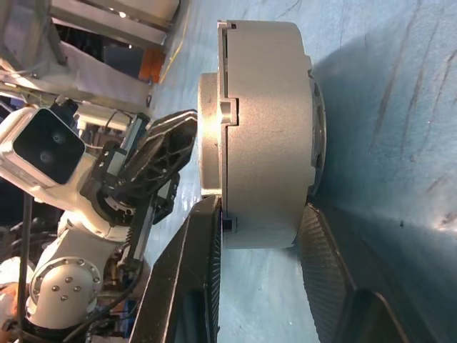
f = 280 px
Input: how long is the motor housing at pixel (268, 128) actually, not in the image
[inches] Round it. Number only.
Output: 3
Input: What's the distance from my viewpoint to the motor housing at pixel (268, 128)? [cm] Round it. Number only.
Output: 8
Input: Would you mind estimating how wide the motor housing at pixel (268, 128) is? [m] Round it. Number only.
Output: 0.04
